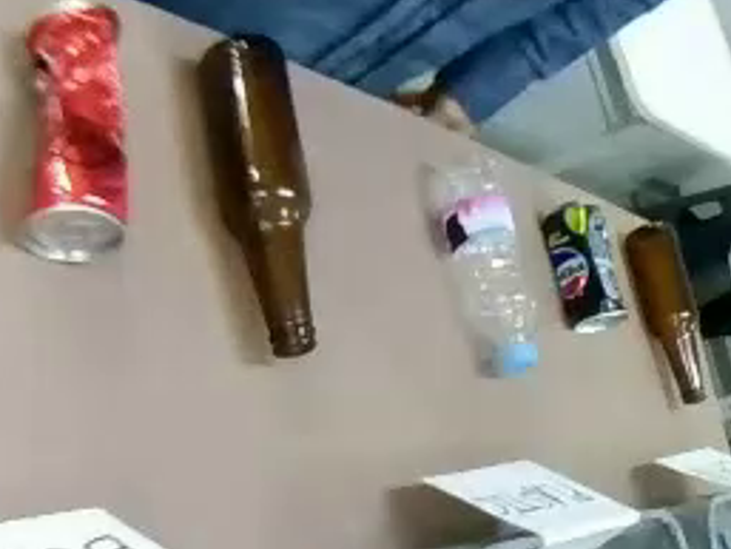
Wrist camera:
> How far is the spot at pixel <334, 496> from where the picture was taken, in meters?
0.597 m
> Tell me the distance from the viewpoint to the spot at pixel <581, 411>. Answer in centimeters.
86.4 cm
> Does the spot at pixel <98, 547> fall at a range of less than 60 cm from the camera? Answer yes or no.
yes
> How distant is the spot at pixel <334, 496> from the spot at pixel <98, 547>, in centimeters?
20.7 cm
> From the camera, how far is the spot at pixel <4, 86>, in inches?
20.6 in
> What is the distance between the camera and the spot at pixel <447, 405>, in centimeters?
71.8 cm
